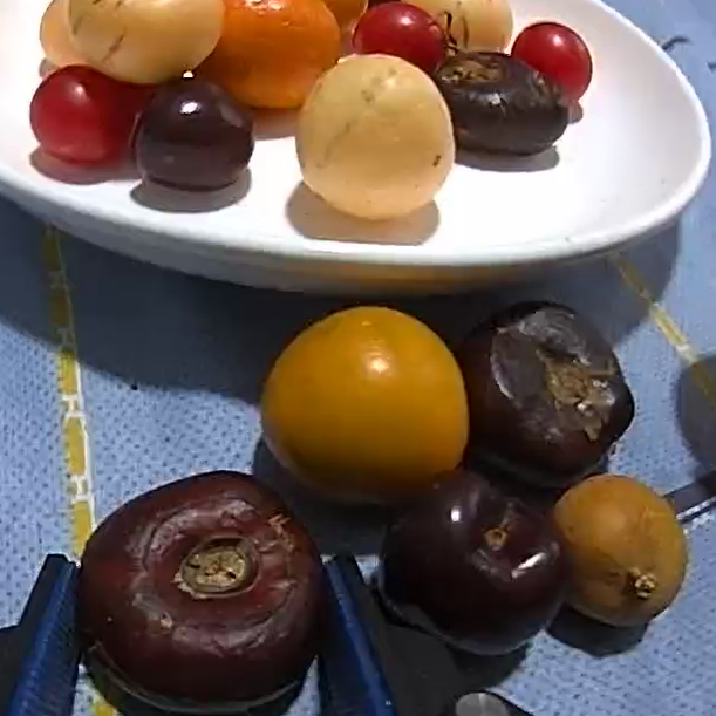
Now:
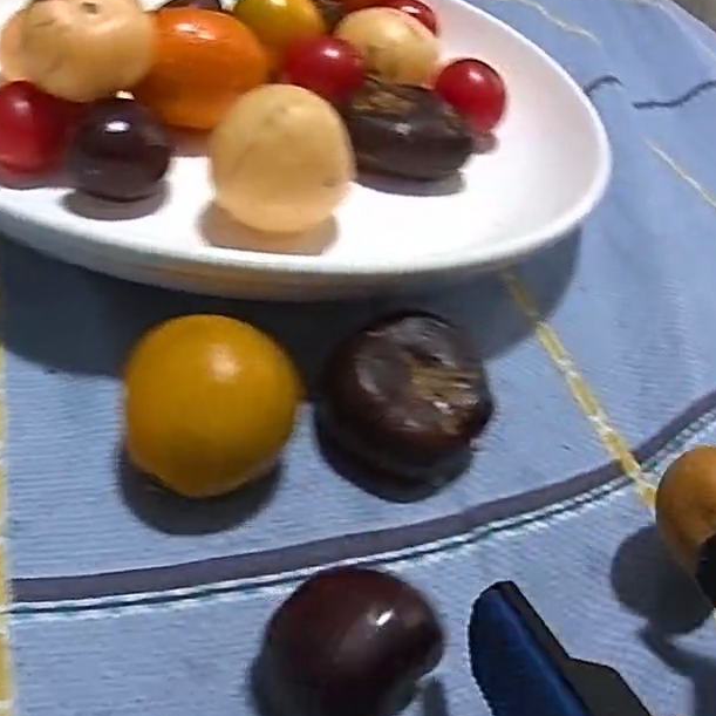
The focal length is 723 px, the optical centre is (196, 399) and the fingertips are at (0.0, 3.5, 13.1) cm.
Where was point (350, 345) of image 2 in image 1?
[475, 344]
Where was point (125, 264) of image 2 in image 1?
[211, 261]
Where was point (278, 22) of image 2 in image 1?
out of view
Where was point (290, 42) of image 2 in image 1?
[355, 11]
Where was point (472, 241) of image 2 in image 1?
[586, 221]
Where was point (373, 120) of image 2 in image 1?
[462, 91]
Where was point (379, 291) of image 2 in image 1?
[493, 281]
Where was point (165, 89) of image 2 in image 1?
[235, 66]
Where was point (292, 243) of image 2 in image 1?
[390, 230]
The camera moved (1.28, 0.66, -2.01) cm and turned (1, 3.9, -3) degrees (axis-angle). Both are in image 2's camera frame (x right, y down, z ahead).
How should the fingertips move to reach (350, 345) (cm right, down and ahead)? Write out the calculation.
Match in image 1: (475, 344)
Lens distortion: too large to triangulate
Depth ≈ 16.1 cm
Right of the camera = (x - centre x) × depth / focal length = (350 - 196) × 16.1 / 723 = 3.4 cm
Down from the camera = (y - centre y) × depth / focal length = (345 - 399) × 16.1 / 723 = -1.2 cm
Offset = (right, down, depth) - fingertips = (3.4, -1.2, 16.1) - (0.0, 3.5, 13.1) = (3.4, -4.7, 3.0) cm
Would the fingertips close on that exact spot? no
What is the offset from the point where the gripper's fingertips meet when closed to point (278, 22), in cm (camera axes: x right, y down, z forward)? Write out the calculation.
Match in image 1: out of view, so can't triangulate
Depth ≈ 24.5 cm
Right of the camera ≈ 3.1 cm
Down from the camera ≈ -14.2 cm
Offset = (right, down, depth) - fingertips = (3.1, -14.2, 24.5) - (0.0, 3.5, 13.1) = (3.1, -17.7, 11.4) cm
Would the fingertips close on that exact spot? no
